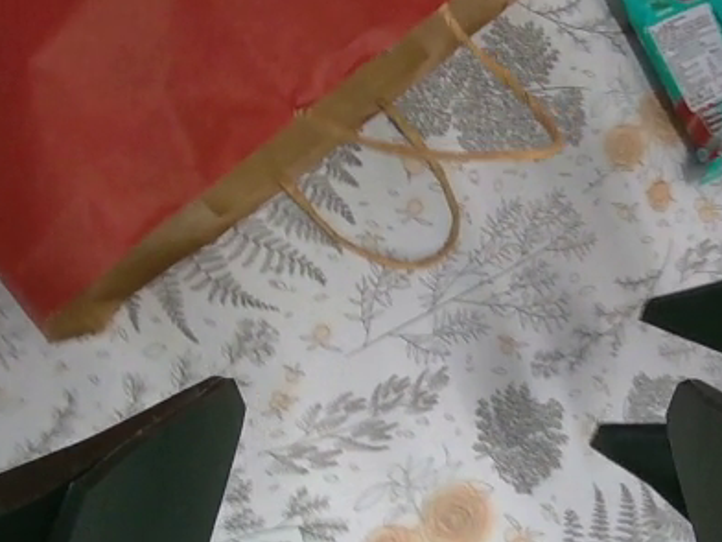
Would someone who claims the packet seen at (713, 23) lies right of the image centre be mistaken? no
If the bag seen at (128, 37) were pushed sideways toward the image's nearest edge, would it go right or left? left
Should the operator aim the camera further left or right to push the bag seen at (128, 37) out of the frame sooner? right
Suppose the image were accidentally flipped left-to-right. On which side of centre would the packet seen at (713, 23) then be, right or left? left
